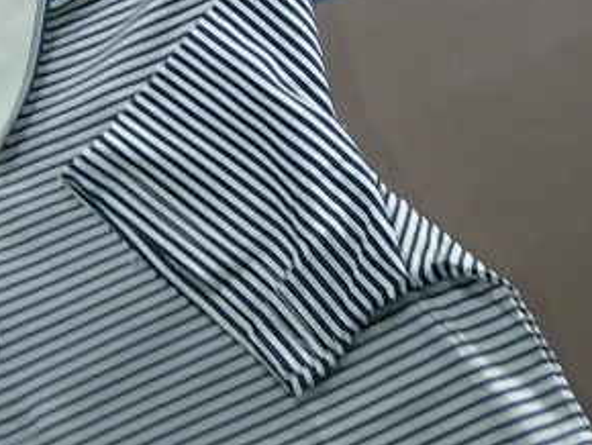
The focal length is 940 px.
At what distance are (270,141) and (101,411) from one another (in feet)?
0.482

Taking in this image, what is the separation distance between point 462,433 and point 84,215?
20.8 centimetres

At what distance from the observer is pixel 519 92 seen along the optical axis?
0.438 metres

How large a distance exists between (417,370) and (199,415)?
0.102 meters

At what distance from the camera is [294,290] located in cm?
43.5

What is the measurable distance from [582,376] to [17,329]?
0.263 meters

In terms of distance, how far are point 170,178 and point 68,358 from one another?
96mm

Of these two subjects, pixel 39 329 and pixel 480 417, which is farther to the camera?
pixel 39 329

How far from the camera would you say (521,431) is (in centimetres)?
40.3

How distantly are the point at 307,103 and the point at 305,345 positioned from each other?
0.379 feet

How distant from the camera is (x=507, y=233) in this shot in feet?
1.399

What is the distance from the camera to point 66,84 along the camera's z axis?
0.488m

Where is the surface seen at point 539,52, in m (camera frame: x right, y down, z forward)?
(0.116, -0.081, 0.439)

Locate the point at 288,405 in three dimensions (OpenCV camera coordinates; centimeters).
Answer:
(-0.3, 8.2, 43.3)

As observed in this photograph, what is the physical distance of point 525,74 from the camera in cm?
43.9

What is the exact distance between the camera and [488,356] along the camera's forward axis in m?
0.413

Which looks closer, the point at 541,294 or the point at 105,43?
the point at 541,294

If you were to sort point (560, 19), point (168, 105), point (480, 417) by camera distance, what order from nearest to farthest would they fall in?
point (480, 417) → point (560, 19) → point (168, 105)

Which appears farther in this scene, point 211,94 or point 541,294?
point 211,94

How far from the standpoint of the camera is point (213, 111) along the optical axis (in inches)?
18.38

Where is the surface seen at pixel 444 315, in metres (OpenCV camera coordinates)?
(0.066, 0.042, 0.422)

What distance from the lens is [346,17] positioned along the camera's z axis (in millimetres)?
468

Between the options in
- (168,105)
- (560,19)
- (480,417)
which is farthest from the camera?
(168,105)
